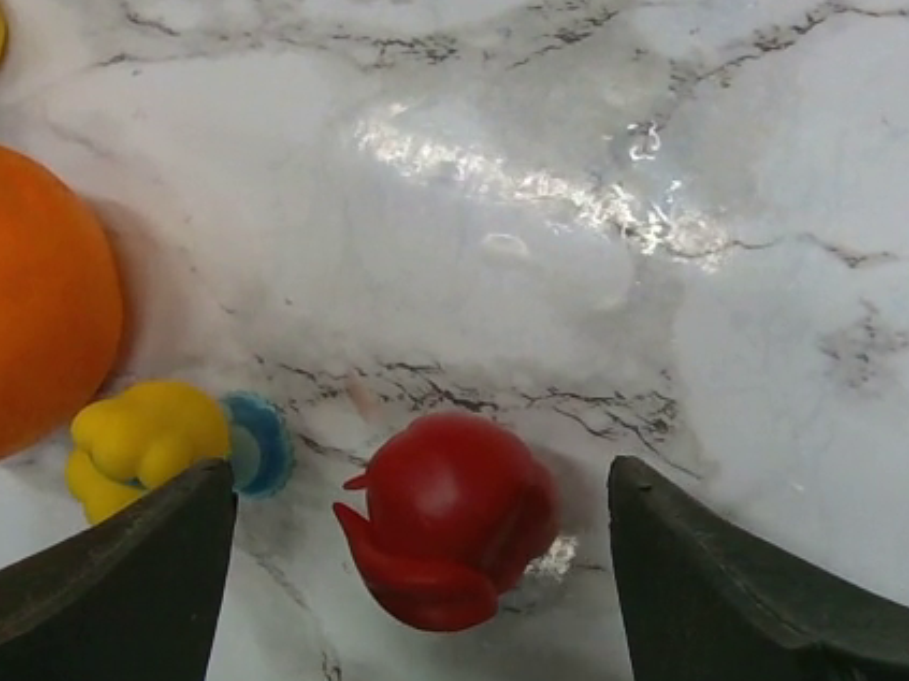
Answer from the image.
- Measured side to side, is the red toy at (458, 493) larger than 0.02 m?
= Yes
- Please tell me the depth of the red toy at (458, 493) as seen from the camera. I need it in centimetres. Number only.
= 14
